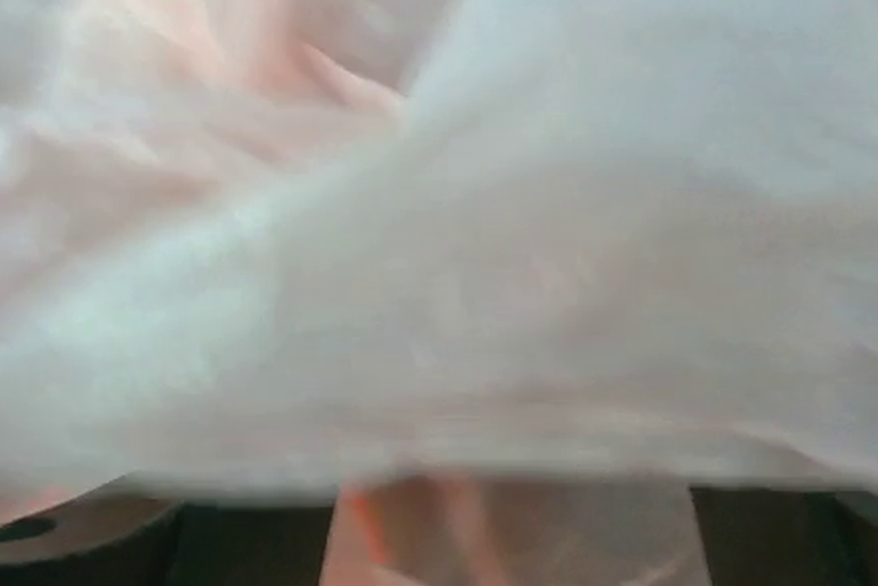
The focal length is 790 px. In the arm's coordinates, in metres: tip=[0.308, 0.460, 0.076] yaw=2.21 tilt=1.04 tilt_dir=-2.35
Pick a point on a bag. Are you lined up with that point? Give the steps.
Bag: pixel (533, 190)
Spot straight below the gripper: (572, 389)
Offset right in the image ≈ -0.007 m
Offset up in the image ≈ 0.050 m
Image right, in the arm's axes = (cos(yaw), sin(yaw)) = (cos(2.21), sin(2.21)) = (-0.597, 0.803)
Image up, in the arm's axes = (-sin(yaw), cos(yaw)) = (-0.803, -0.597)
Move = offset right × image right + offset up × image up = -0.007 × (-0.597, 0.803) + 0.050 × (-0.803, -0.597) = (-0.036, -0.035) m
Target = tip + move = (0.308, 0.460) + (-0.036, -0.035) = (0.272, 0.425) m
Distance to move = √((-0.036)² + (-0.035)²) = 0.050 m
Lined up (within 0.02 m)? 0.050 ≥ 0.02, so no
